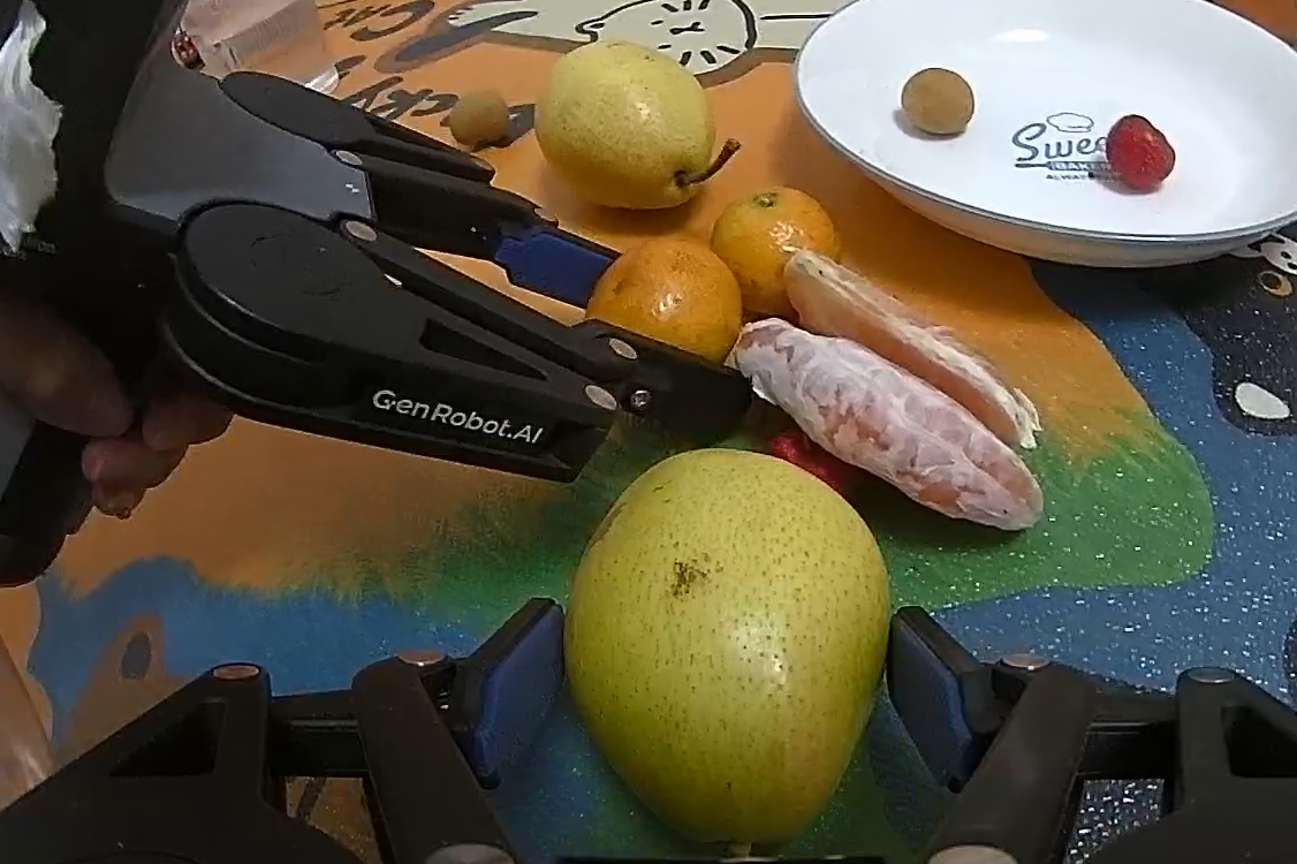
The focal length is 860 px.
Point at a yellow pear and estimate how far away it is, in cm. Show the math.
Position in the image: (624, 122)
Edge pixels: (570, 183), (685, 68)
Size in the image = sqrt((685 - 570)^2 + (183 - 68)^2) = 163 px
Real size: about 5.8 cm
Distance = focal length * real size / size in the image = 860 * 5.8 / 163 = 30.6 cm
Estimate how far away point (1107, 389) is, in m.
0.227
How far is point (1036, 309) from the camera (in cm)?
25.3
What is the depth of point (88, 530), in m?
0.261
